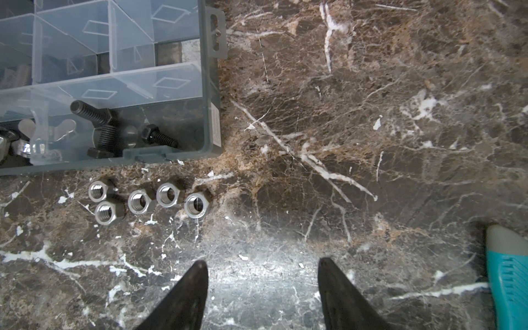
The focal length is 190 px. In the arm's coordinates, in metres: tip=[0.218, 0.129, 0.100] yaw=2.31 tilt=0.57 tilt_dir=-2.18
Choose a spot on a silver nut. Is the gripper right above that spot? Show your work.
Silver nut: at (197, 202)
Going straight down, the gripper lands at: (274, 226)
Offset right in the image ≈ -0.082 m
Offset up in the image ≈ 0.022 m
Image right, in the arm's axes = (cos(yaw), sin(yaw)) = (cos(2.31), sin(2.31)) = (-0.674, 0.739)
Image up, in the arm's axes = (-sin(yaw), cos(yaw)) = (-0.739, -0.674)
Move = offset right × image right + offset up × image up = -0.082 × (-0.674, 0.739) + 0.022 × (-0.739, -0.674) = (0.039, -0.075) m
New position = tip + move = (0.218, 0.129) + (0.039, -0.075) = (0.257, 0.054) m
Distance to move = √(0.039² + (-0.075)²) = 0.085 m
Lined up (within 0.02 m)? 0.085 ≥ 0.02, so no
